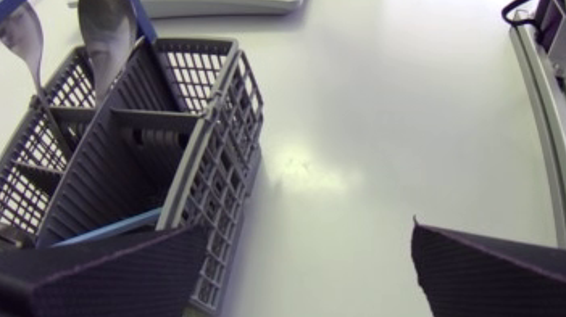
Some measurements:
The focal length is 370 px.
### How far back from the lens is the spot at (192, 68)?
about 253 millimetres

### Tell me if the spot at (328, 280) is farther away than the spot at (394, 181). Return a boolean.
false

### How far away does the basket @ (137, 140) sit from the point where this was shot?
about 232 millimetres

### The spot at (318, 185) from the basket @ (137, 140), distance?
about 145 millimetres

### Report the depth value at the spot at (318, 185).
about 295 millimetres

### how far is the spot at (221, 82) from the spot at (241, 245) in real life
about 130 millimetres

